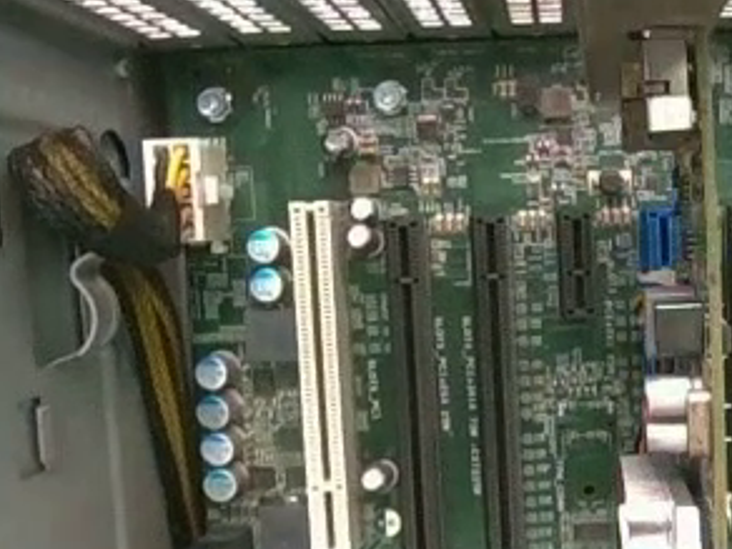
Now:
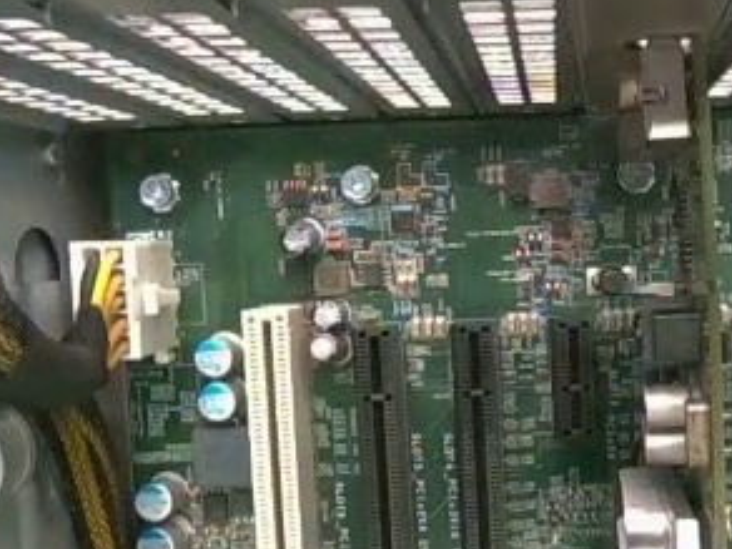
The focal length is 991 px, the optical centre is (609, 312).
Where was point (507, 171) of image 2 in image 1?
[518, 86]
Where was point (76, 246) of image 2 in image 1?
[148, 144]
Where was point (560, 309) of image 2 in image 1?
[565, 206]
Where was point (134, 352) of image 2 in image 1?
[198, 235]
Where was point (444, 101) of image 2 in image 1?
[465, 19]
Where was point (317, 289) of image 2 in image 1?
[352, 189]
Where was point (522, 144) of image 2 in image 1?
[531, 62]
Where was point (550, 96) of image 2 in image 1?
[556, 11]
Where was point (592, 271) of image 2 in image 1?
[593, 174]
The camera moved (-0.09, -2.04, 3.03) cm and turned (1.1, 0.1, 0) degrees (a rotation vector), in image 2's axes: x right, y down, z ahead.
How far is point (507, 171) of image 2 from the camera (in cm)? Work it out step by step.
Same point in image 1: (518, 86)
Lens distortion: small
Without the rotation = (518, 86) rotated by (-1.1, -0.1, 0) degrees = (517, 106)
Shift in y = 106 - 171 = -65 px
Pixels from centre = 106 - 312 = -206 px
Depth = (focal length × move down - pixels from centre × move ahead) / shift = (991 × (-2.04) - (-206) × 3.03) / (-65) = (-2021.64 - (-624.18)) / (-65) = -1397.46 / (-65) = 21.5 cm
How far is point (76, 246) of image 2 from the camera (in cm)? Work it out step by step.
Same point in image 1: (148, 144)
Lens distortion: small
Without the rotation = (148, 144) rotated by (-1.1, -0.1, 0) degrees = (147, 163)
Shift in y = 163 - 246 = -83 px
Pixels from centre = 163 - 312 = -149 px
Depth = (focal length × move down - pixels from centre × move ahead) / shift = (991 × (-2.04) - (-149) × 3.03) / (-83) = (-2021.64 - (-451.47)) / (-83) = -1570.17 / (-83) = 18.9 cm
